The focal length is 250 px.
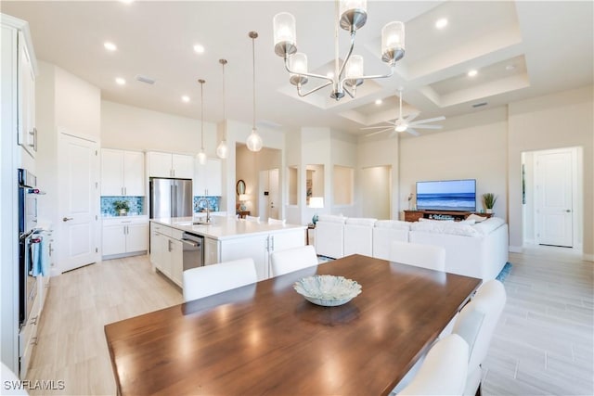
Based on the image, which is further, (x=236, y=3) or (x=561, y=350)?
(x=236, y=3)

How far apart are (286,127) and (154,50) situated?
4.28 meters

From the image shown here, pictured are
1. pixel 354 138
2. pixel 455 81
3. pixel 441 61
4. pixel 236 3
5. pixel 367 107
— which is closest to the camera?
pixel 236 3

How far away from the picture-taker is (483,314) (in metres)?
1.00

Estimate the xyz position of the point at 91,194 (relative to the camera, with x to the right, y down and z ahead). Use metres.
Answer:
(-3.71, -0.07, 4.50)

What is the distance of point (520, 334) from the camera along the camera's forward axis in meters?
2.33

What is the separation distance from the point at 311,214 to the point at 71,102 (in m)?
5.81

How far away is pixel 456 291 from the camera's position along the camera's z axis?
144 centimetres

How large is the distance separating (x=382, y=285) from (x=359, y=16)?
5.21 feet

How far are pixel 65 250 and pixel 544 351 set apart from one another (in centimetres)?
618

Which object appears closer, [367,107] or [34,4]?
[34,4]

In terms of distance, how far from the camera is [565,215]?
19.3ft

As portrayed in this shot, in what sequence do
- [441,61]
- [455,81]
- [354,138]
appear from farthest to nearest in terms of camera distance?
[354,138], [455,81], [441,61]

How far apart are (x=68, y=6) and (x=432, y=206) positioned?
775 centimetres

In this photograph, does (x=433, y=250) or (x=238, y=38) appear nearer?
(x=433, y=250)

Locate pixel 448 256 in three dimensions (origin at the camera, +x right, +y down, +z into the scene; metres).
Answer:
(2.12, 0.82, 3.48)

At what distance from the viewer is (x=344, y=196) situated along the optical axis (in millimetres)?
9078

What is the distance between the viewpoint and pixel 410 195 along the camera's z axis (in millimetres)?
7445

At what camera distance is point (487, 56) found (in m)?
3.67

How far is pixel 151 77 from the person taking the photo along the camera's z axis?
432cm

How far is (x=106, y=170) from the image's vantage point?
16.4 ft

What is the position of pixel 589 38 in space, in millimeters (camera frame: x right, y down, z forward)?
(3820, -2083, 3250)

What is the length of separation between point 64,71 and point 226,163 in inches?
133
